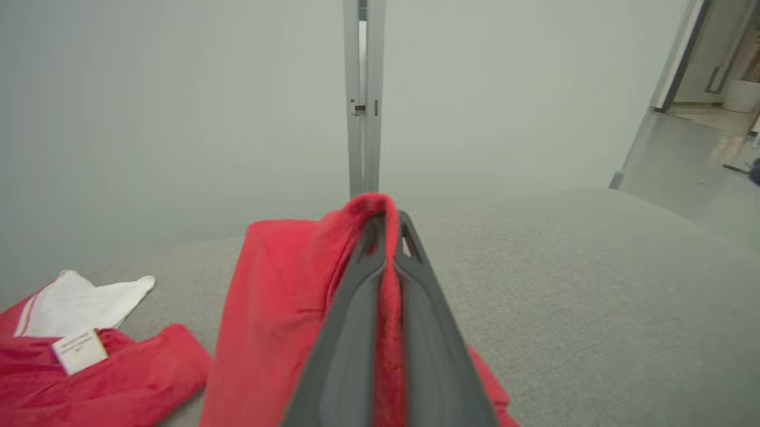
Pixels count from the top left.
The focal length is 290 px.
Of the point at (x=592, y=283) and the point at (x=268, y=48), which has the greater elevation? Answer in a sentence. It's the point at (x=268, y=48).
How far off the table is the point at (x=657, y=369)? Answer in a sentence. Its height is 0.000 m.
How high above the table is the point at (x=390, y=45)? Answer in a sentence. Its height is 0.236 m.
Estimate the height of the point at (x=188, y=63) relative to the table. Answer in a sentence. It's 0.194 m up.
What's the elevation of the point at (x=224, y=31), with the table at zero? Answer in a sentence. Its height is 0.250 m.
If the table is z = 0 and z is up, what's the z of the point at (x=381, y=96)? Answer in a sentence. Its height is 0.134 m.
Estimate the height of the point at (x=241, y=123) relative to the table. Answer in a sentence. Its height is 0.080 m.
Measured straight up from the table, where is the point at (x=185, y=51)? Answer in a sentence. Its height is 0.214 m.
